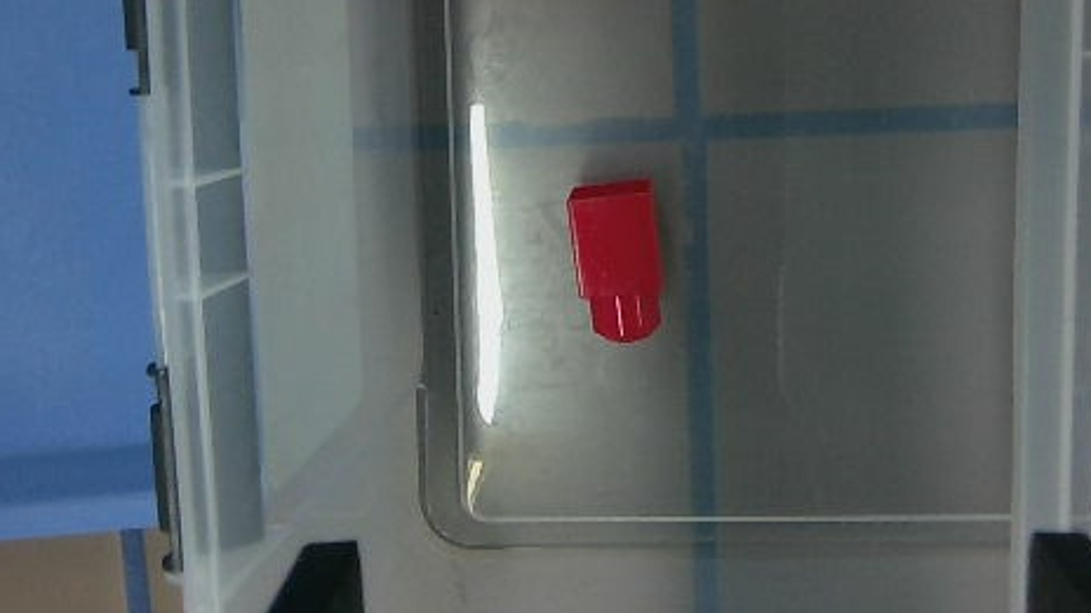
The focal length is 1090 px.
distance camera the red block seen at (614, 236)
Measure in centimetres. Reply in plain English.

Relative to the camera, the red block seen at (614, 236) sits at a depth of 39.4 centimetres.

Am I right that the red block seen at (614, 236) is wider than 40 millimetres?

No

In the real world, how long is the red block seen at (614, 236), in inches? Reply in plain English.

The length of the red block seen at (614, 236) is about 2.3 inches.

